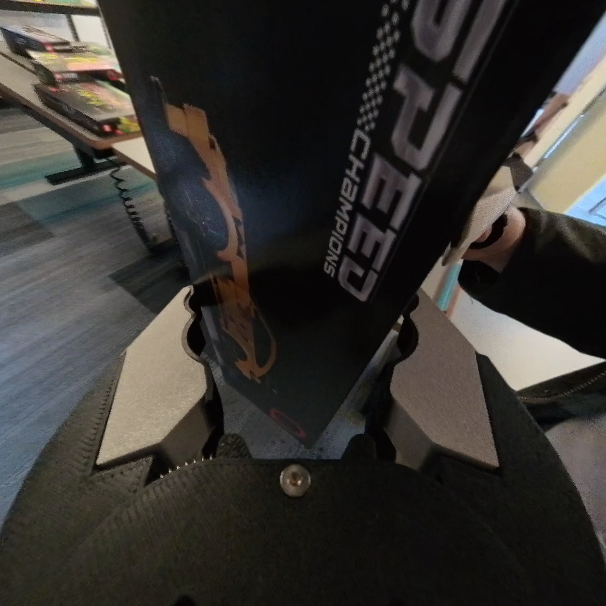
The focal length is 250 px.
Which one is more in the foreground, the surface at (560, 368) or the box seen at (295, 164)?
the box seen at (295, 164)
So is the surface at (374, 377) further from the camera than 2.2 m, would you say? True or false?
false
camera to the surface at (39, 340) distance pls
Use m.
1.14 m
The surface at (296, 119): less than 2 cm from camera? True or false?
false
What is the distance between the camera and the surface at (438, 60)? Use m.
0.04 m
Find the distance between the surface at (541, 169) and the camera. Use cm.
334 cm
